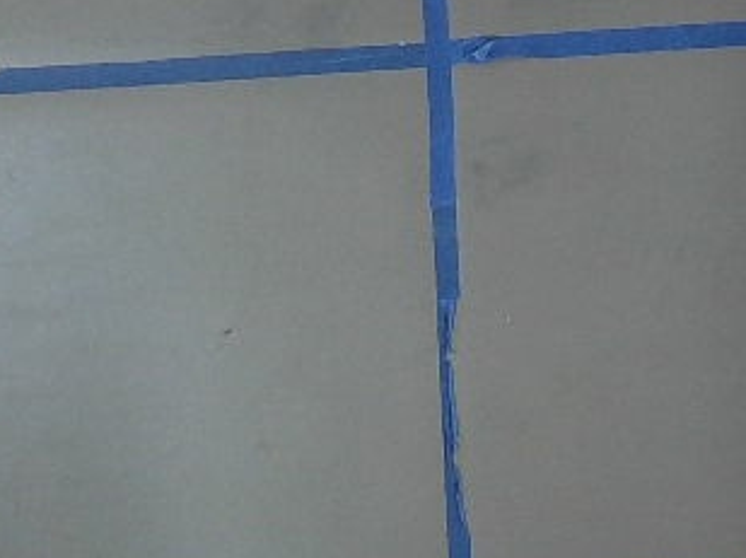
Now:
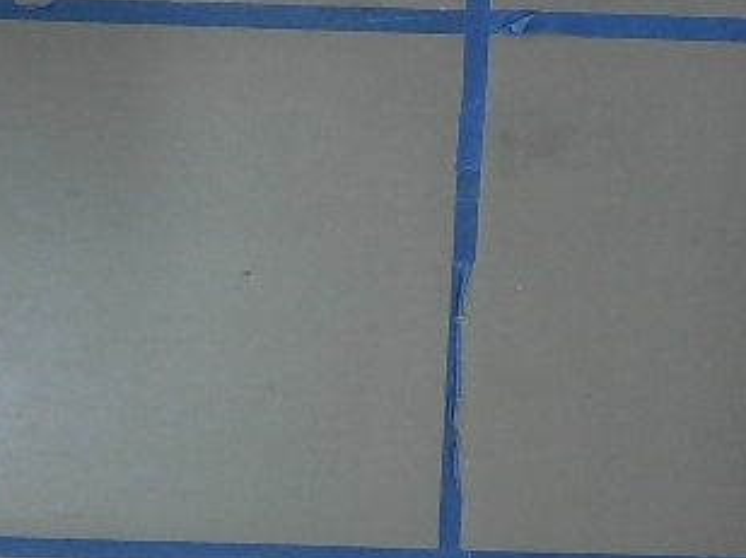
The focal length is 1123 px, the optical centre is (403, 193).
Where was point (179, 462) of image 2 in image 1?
[177, 530]
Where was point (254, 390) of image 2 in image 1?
[246, 449]
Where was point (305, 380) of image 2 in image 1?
[297, 434]
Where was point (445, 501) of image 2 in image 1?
[453, 542]
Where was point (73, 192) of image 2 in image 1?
[39, 266]
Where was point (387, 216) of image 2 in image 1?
[364, 259]
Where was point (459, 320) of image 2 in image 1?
[449, 358]
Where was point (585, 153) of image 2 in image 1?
[561, 176]
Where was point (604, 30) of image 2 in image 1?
[568, 49]
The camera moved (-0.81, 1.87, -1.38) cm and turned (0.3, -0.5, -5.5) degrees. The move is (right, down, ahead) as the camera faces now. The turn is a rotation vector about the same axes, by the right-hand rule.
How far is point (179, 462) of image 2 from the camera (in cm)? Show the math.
In image 1: (177, 530)
Lens distortion: small
Without the rotation = (177, 530) rotated by (-0.3, 0.5, 5.5) degrees = (155, 513)
Disparity in y = 513 - 462 = 51 px
Pixels from centre = 513 - 193 = 320 px
Depth = (focal length · move down - pixels from centre · move ahead) / disparity = (1123 · 1.87 - 320 · (-1.38)) / 51 = (2100.01 - (-441.6)) / 51 = 2541.61 / 51 = 49.8 cm
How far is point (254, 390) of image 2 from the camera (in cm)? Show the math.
In image 1: (246, 449)
Lens distortion: small
Without the rotation = (246, 449) rotated by (-0.3, 0.5, 5.5) degrees = (232, 439)
Disparity in y = 439 - 390 = 49 px
Pixels from centre = 439 - 193 = 246 px
Depth = (focal length · move down - pixels from centre · move ahead) / disparity = (1123 · 1.87 - 246 · (-1.38)) / 49 = (2100.01 - (-339.48)) / 49 = 2439.49 / 49 = 49.8 cm
